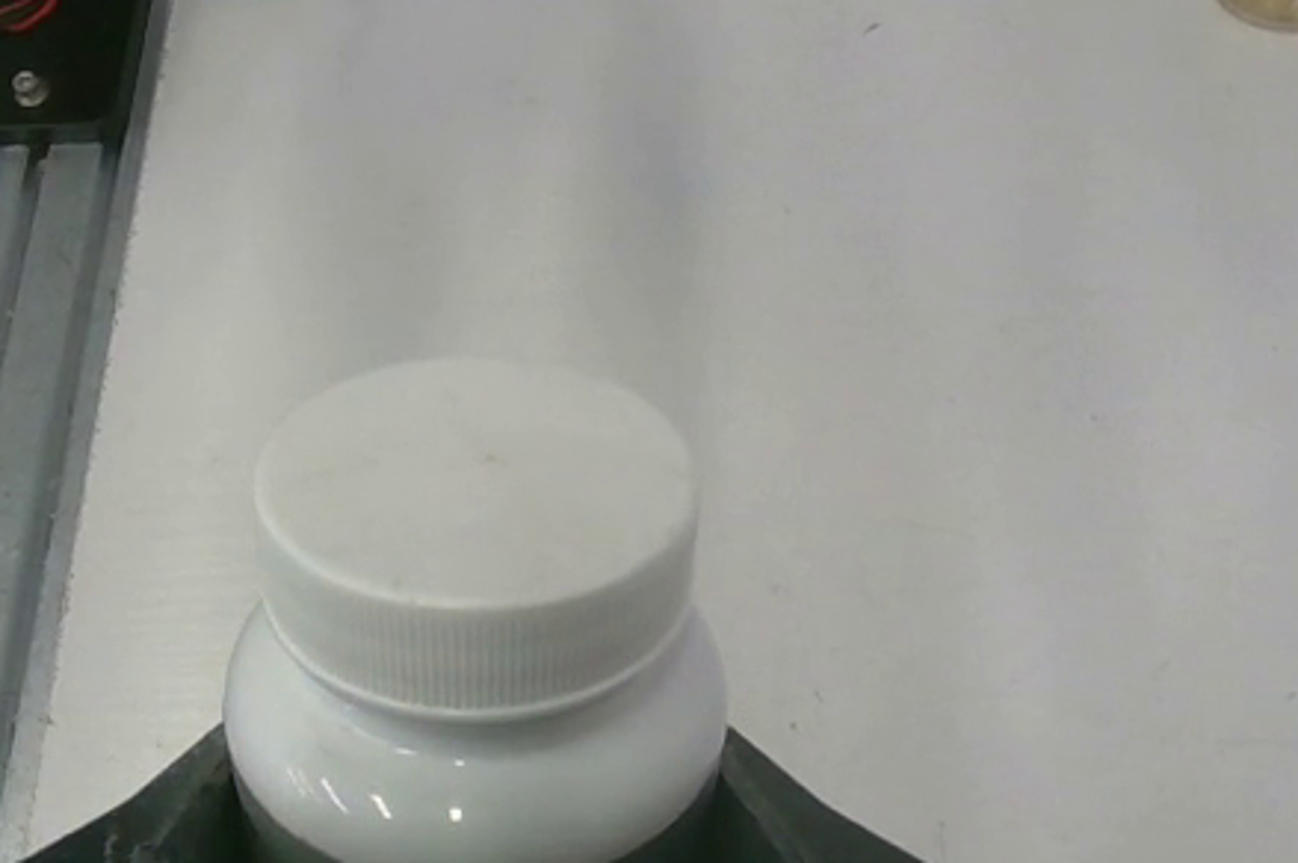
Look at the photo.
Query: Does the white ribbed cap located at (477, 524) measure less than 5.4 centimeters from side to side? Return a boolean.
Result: True
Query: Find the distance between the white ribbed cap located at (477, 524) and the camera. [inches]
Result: Maybe 3.7 inches.
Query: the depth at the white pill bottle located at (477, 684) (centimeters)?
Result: That's 9.2 centimeters.
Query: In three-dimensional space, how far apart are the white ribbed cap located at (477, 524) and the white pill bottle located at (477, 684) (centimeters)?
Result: Approximately 1.3 centimeters.
